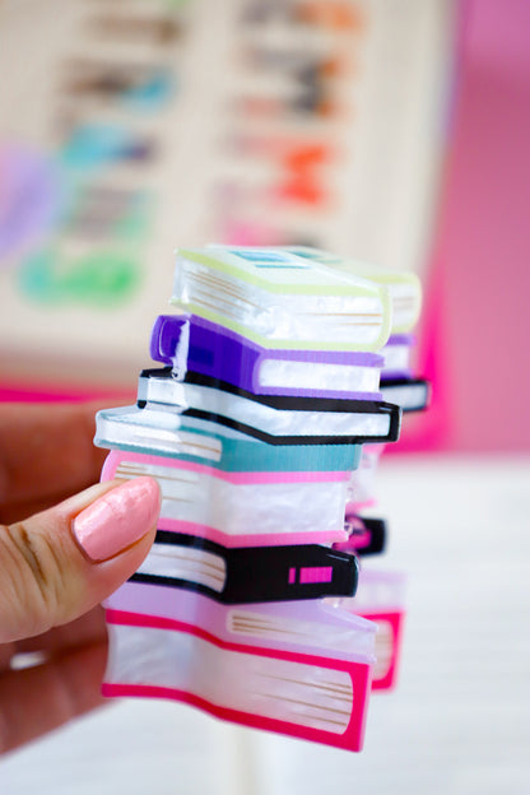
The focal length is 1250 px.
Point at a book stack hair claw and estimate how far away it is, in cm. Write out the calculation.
Position in the image: (268, 489)
Opposite edges: (249, 723), (287, 249)
Size in pixels = √((287 − 249)² + (723 − 249)²) = 476 px
Real size ≈ 6.8 cm
Depth = focal length × real size / size in pixels = 1250 × 6.8 / 476 = 17.9 cm
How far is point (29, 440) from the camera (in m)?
0.22
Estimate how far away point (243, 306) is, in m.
0.17
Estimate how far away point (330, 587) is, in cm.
18.0
